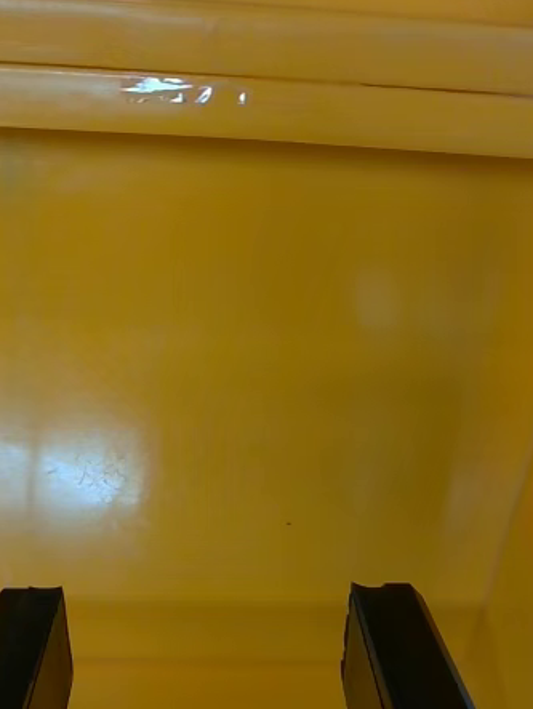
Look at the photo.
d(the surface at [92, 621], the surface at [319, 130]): 26.1 cm
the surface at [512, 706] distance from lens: 31.1 cm
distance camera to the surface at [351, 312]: 25.2 cm
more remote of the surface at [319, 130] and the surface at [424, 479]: the surface at [424, 479]
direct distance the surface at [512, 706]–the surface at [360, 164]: 25.9 cm
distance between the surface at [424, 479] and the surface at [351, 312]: 9.0 cm
